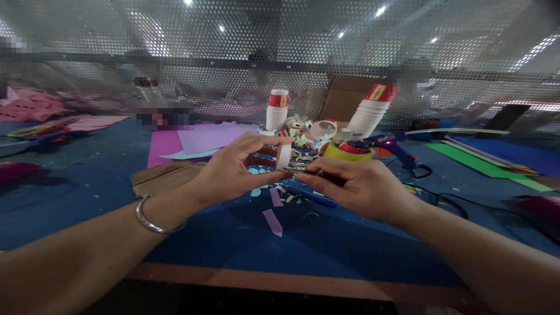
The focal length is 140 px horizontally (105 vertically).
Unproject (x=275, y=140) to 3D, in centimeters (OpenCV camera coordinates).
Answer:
(-0.6, -2.9, 17.5)

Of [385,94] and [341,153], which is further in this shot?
[385,94]

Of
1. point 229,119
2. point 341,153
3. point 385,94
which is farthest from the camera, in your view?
point 229,119

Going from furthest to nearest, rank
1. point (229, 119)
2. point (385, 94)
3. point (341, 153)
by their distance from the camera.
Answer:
point (229, 119) → point (385, 94) → point (341, 153)

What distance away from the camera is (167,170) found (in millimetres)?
273

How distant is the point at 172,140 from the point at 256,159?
33.9 cm

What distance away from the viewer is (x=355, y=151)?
0.321 metres

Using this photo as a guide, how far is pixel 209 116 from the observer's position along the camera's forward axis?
0.595m

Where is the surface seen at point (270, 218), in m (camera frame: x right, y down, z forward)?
(-0.016, 0.124, 0.219)

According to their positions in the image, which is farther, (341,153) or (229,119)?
(229,119)

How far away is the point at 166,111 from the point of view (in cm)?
46.7

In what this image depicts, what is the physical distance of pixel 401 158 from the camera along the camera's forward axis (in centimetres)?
30.4

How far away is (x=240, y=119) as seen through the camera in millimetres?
597

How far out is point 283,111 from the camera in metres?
0.481

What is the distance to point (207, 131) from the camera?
46.3 cm

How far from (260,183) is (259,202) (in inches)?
3.77

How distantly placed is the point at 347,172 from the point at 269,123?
41.0 centimetres

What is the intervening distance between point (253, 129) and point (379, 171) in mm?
431

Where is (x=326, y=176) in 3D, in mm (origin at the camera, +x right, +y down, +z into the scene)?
(59, 32, 190)

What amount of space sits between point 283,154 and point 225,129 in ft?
1.289

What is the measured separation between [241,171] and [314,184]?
8.7cm

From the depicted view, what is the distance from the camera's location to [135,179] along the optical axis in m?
0.247
